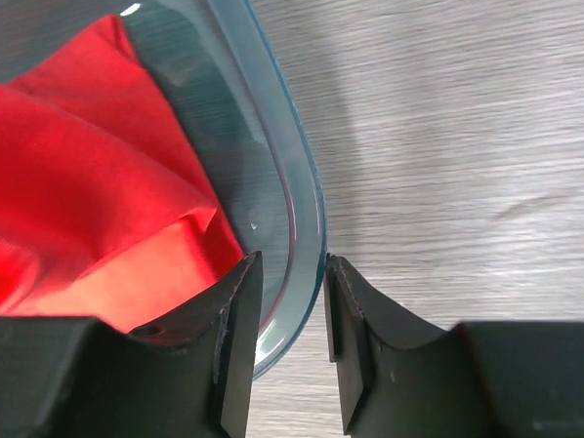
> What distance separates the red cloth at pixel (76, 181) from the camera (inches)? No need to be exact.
8
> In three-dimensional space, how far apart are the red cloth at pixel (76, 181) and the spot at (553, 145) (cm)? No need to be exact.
24
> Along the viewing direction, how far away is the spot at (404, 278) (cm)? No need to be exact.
21
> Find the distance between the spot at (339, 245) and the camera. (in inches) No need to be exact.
9
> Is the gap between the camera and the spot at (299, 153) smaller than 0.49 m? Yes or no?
Yes
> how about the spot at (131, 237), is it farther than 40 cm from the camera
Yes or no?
No
